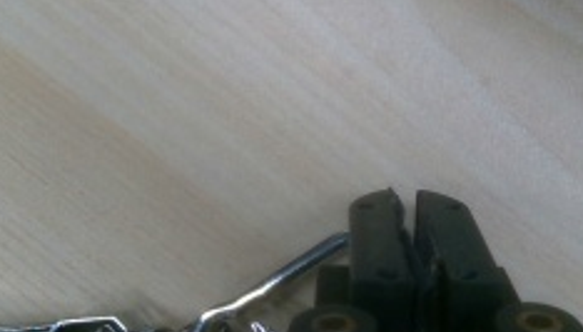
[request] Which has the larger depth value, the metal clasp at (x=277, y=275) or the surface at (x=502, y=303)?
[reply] The metal clasp at (x=277, y=275) is farther.
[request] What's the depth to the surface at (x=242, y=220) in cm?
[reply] 11.8 cm or so.
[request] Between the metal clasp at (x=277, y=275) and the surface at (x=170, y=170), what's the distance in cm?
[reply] About 3.3 cm.
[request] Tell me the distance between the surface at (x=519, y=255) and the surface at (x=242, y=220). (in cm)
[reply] About 5.9 cm apart.
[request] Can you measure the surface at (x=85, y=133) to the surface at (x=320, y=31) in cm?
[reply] Somewhere around 5.6 cm.
